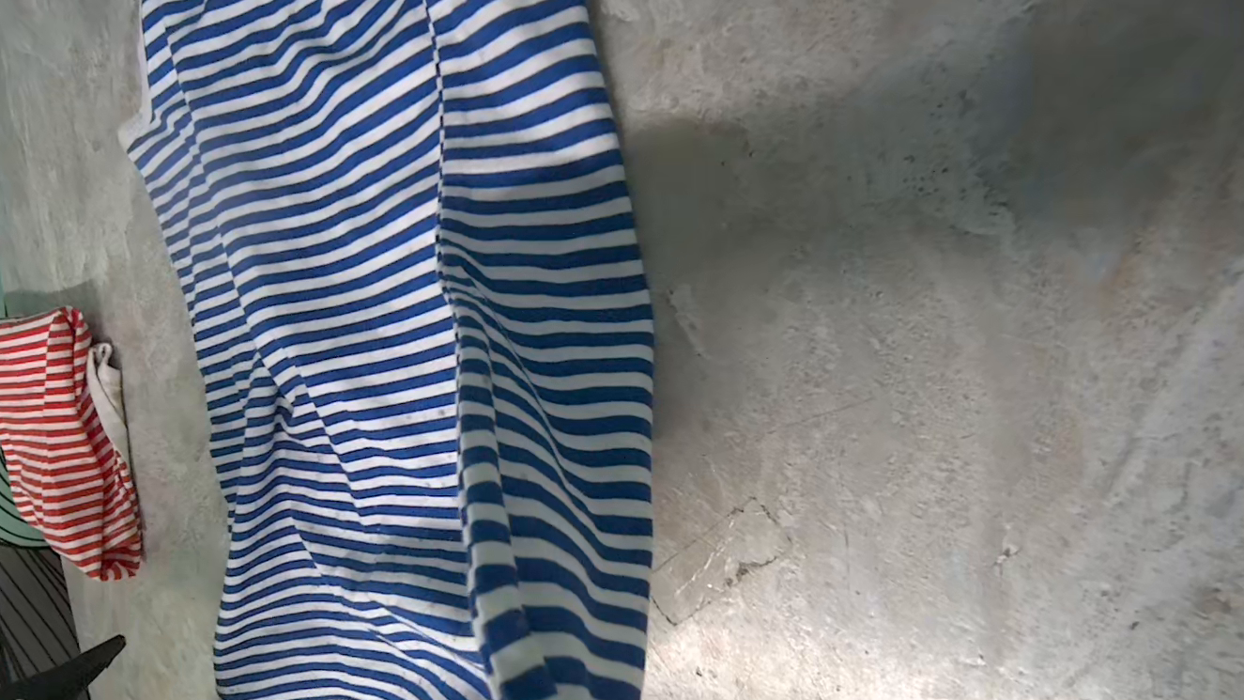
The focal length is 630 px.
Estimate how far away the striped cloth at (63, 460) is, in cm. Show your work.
Actual span ≈ 19.4 cm
Opposite edges: (21, 318), (99, 579)
Apparent span = √((99 - 21)² + (579 - 318)²) = 272 px
Depth = focal length · actual span / apparent span = 630 · 19.4 / 272 = 44.9 cm
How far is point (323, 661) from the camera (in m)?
0.321
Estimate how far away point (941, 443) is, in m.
0.166
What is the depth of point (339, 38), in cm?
25.0
